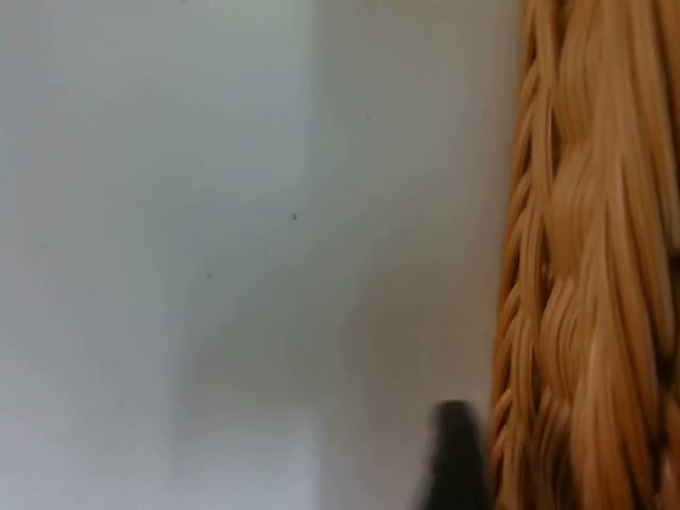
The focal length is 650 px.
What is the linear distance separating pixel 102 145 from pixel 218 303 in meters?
0.038

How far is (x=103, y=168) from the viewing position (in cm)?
12.6

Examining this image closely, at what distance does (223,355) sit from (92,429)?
29 millimetres

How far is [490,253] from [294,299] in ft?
0.160

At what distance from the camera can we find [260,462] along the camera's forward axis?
14.3 centimetres

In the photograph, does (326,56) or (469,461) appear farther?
(326,56)

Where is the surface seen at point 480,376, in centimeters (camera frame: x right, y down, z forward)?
(3.3, 2.7, 15.8)

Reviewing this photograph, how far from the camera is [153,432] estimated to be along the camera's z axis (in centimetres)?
13.4

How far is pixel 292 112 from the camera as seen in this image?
13.8 cm

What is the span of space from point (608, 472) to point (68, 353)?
0.320 ft

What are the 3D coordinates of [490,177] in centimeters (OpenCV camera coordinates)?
(3.4, -2.1, 15.4)

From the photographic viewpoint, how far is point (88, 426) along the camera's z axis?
0.129 m

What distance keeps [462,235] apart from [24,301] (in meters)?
0.094

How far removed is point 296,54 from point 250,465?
88 mm

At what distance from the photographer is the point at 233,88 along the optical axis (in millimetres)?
133

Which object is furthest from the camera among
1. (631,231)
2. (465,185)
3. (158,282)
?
(465,185)

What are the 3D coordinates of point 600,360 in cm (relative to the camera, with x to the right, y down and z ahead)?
(3.7, 1.3, 9.4)

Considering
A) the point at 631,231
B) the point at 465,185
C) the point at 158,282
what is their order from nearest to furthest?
the point at 631,231
the point at 158,282
the point at 465,185

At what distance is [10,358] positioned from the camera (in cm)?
12.4

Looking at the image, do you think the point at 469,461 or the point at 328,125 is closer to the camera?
the point at 469,461

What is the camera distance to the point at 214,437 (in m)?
0.139

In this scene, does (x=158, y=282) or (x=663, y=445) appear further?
(x=158, y=282)

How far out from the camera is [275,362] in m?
0.142
